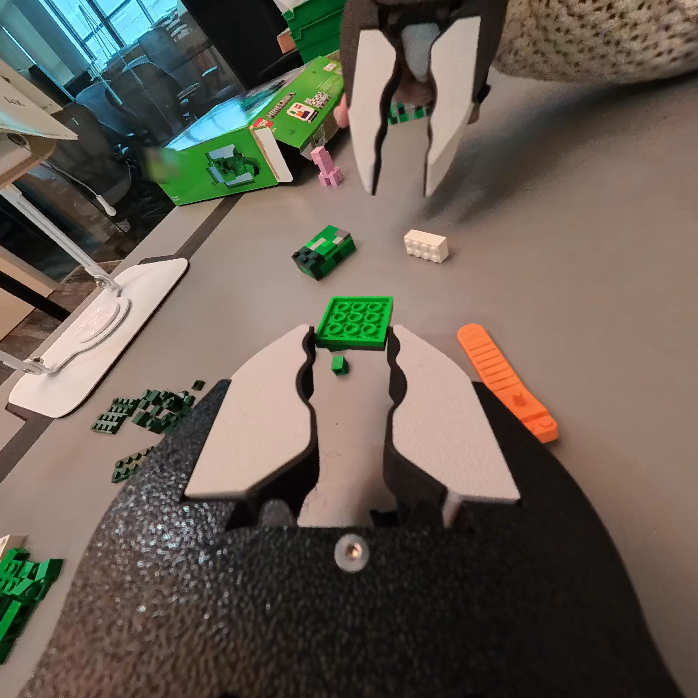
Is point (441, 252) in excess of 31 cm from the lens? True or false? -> false
